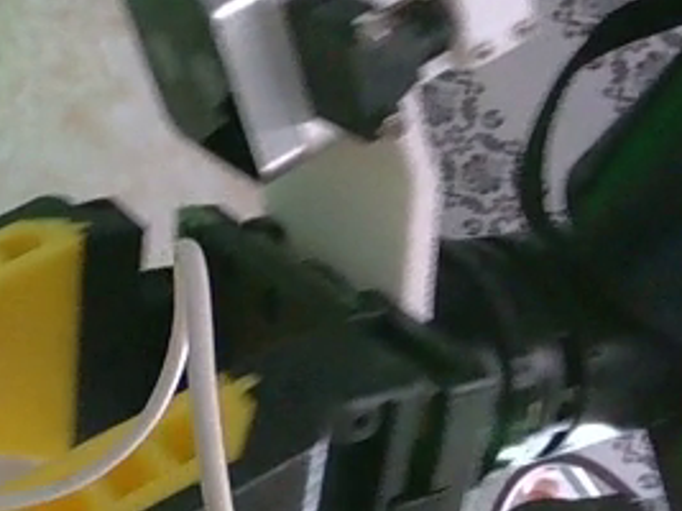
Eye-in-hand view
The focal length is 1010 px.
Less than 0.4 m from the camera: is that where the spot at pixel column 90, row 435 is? yes
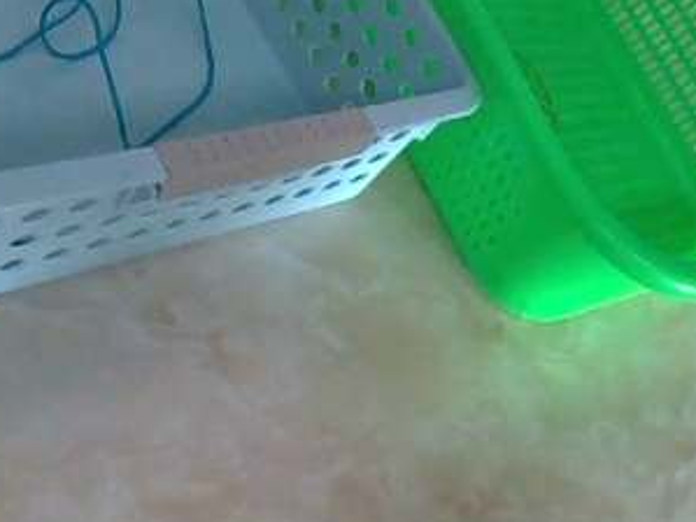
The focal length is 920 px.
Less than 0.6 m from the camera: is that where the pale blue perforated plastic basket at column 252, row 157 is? yes
